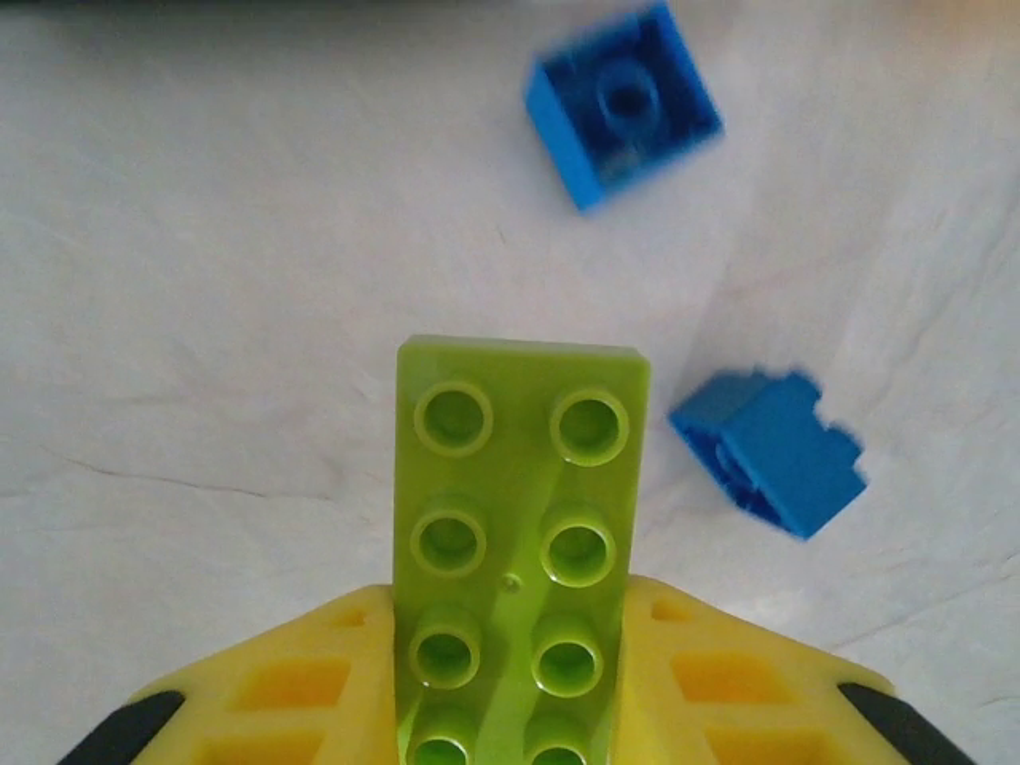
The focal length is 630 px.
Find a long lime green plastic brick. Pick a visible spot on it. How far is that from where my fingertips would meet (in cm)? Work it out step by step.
Where the fingertips would meet: pixel (506, 621), depth: about 9.3 cm
Long lime green plastic brick: pixel (518, 434), depth: about 7.7 cm
Ahead = object depth - fingertip depth = 7.7 - 9.3 = -1.6 cm
Right of the fingertips: about 0.1 cm
Down from the fingertips: about -2.9 cm
Straight-line distance = sqrt(ahead^2 + right^2 + down^2) = sqrt((-1.6)^2 + 0.1^2 + (-2.9)^2) = 3.3 cm
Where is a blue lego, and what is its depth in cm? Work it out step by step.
Pixel: (617, 102)
Edge pixels: (545, 142), (694, 65)
Size in the image = sqrt((694 - 545)^2 + (142 - 65)^2) = 168 px
Real size: about 3.5 cm
Depth = focal length * real size / size in the image = 630 * 3.5 / 168 = 13.1 cm
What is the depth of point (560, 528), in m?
0.076
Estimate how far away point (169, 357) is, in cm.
14.6
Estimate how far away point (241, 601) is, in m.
0.151
